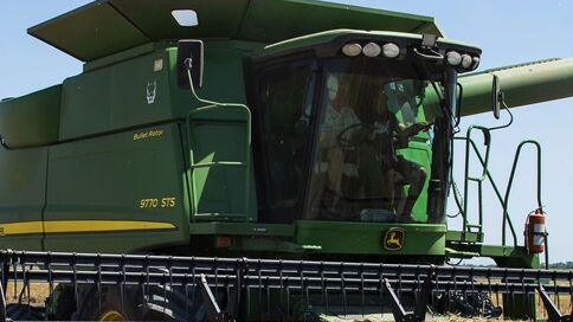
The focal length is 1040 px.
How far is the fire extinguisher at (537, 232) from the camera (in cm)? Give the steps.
Endpoints: (535, 208), (535, 255)
Physical size ≈ 30.1 cm
Size in pixels = 255 - 208 = 47 px
Depth = focal length · physical size / size in pixels = 1040 · 30.1 / 47 = 666.0 cm
